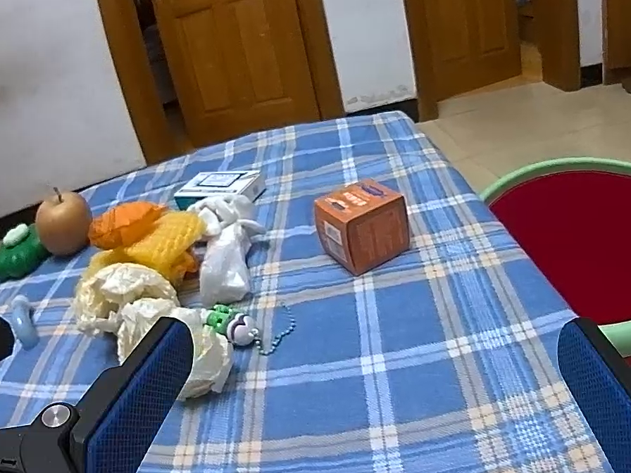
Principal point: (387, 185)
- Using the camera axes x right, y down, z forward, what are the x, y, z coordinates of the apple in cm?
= (-32.5, 2.3, 36.0)
